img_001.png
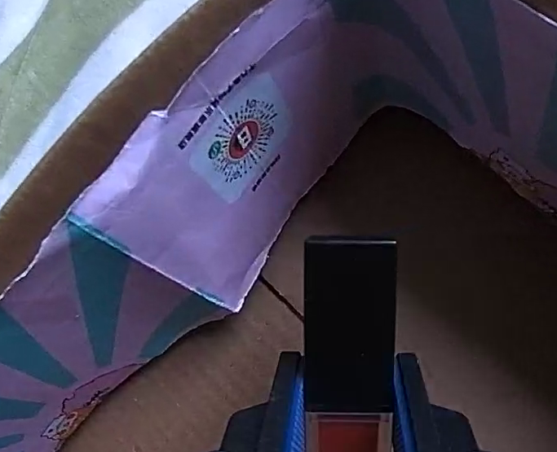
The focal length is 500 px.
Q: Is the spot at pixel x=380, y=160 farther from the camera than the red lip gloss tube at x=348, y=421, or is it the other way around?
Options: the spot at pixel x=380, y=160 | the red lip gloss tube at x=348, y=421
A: the spot at pixel x=380, y=160
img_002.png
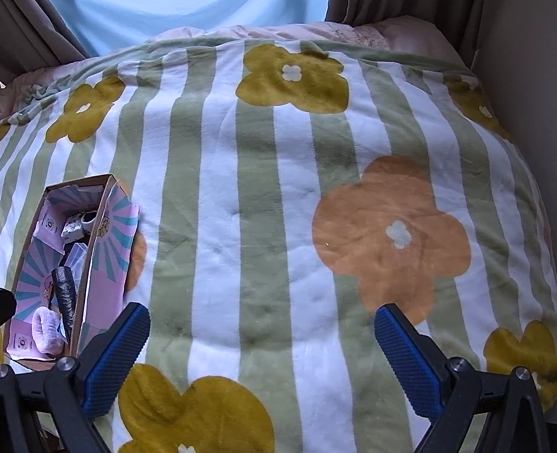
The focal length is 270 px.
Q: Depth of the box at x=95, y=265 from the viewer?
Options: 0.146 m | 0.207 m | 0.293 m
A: 0.293 m
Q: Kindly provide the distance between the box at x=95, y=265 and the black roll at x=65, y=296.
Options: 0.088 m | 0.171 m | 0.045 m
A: 0.088 m
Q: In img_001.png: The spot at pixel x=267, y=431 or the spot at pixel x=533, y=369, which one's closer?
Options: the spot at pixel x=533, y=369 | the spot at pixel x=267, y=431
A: the spot at pixel x=267, y=431
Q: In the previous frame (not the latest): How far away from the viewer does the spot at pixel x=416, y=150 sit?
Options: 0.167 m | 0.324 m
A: 0.167 m
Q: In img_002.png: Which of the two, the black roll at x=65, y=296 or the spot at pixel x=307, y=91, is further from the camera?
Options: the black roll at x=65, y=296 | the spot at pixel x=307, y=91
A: the spot at pixel x=307, y=91
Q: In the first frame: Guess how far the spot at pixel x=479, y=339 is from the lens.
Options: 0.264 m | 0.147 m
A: 0.147 m
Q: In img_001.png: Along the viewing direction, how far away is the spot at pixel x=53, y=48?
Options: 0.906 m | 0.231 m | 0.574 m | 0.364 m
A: 0.231 m
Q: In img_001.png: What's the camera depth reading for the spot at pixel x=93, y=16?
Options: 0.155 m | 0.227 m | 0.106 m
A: 0.227 m
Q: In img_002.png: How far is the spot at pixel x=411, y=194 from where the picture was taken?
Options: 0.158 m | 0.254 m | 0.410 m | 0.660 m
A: 0.410 m
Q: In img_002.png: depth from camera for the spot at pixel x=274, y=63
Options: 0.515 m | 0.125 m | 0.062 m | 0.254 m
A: 0.515 m
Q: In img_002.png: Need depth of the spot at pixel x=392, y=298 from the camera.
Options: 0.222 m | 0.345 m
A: 0.345 m
